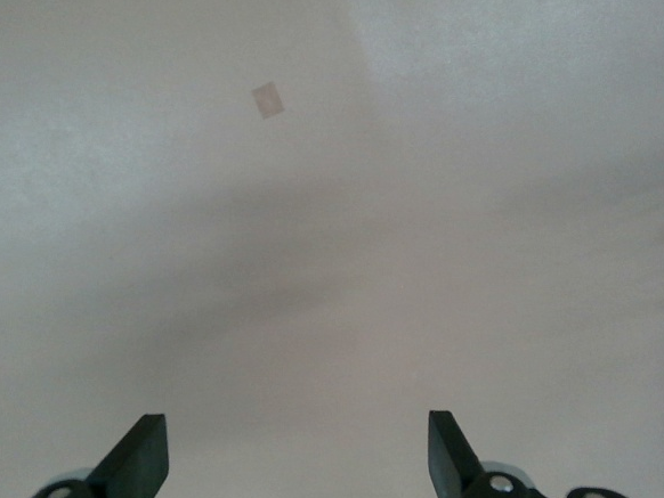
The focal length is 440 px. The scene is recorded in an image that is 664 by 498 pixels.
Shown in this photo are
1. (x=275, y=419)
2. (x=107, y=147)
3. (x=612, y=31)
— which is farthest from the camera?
(x=275, y=419)

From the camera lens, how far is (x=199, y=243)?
486 millimetres

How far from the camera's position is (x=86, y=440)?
58.1 cm

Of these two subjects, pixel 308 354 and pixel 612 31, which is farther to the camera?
pixel 308 354

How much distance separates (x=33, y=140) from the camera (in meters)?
0.463

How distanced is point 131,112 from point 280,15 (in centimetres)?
17.8

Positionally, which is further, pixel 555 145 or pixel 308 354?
pixel 308 354

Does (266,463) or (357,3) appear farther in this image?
(266,463)

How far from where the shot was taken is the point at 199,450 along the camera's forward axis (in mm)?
574

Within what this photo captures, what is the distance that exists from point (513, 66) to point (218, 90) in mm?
283

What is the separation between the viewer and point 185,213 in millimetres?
477

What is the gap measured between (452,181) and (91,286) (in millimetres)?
423

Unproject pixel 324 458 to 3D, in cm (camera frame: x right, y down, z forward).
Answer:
(-1.0, 27.1, 56.5)

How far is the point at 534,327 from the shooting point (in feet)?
1.614

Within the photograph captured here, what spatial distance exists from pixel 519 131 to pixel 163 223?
0.380 meters

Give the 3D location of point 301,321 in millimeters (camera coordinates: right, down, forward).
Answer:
(-35, 84, 508)

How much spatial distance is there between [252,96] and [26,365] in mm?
445

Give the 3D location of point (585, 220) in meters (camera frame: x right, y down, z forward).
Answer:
(0.260, -0.029, 0.453)

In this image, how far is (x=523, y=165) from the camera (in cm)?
44.0

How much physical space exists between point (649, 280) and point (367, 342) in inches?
12.10

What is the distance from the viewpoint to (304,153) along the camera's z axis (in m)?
0.450

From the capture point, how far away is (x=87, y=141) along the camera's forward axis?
460mm

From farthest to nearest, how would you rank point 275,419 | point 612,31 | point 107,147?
point 275,419 > point 107,147 > point 612,31
